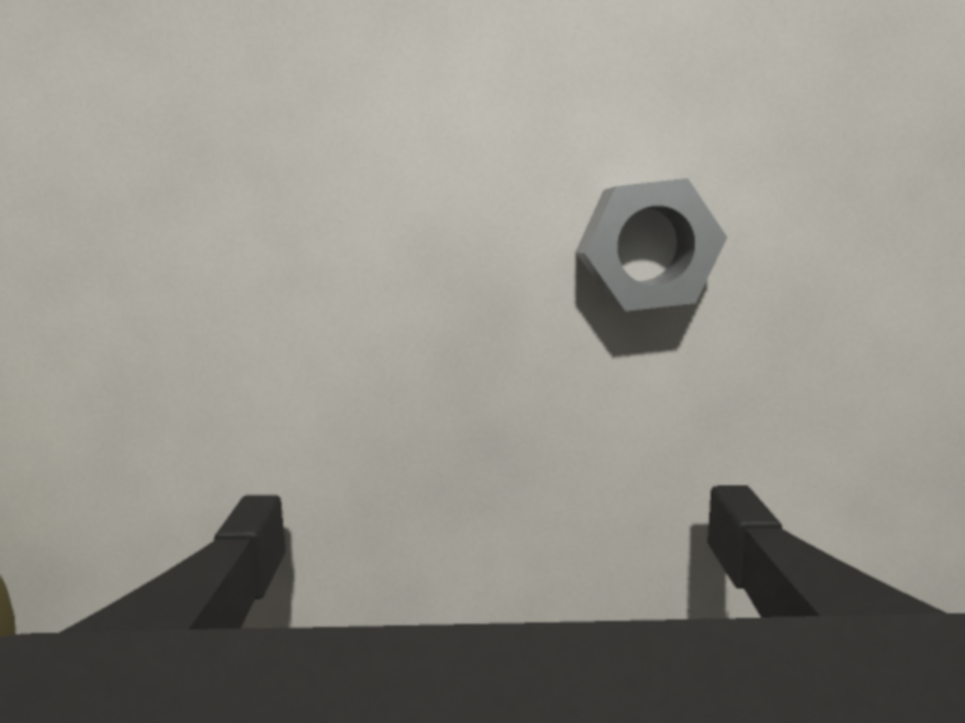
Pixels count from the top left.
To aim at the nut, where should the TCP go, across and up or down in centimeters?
Right by 4.1 cm, up by 5.7 cm
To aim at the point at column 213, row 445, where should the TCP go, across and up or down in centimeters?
Left by 6.5 cm, up by 1.3 cm
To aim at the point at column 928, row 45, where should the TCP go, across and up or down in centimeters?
Right by 9.4 cm, up by 10.0 cm
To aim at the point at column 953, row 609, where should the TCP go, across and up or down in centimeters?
Right by 11.4 cm, down by 3.1 cm
